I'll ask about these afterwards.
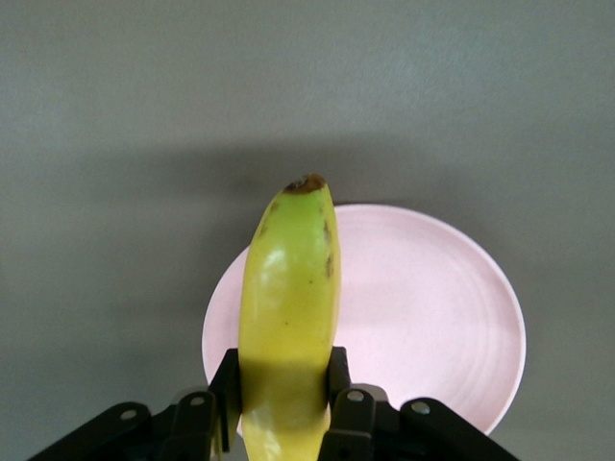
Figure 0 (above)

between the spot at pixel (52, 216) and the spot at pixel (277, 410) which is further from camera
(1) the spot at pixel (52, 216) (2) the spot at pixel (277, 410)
1
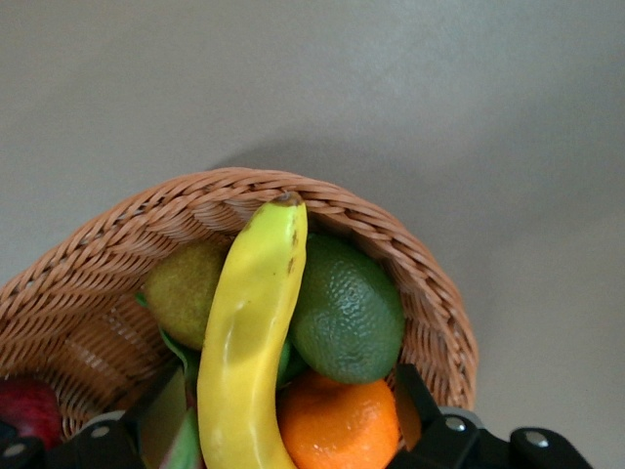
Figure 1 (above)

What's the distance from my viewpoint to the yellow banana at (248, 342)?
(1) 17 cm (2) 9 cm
1
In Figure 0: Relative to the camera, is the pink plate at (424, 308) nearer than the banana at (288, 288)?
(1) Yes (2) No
2
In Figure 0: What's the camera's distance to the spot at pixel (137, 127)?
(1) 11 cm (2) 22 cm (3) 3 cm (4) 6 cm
2
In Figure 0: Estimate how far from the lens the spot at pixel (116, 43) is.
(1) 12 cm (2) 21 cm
2
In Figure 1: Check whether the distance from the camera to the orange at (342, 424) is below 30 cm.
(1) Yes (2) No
1
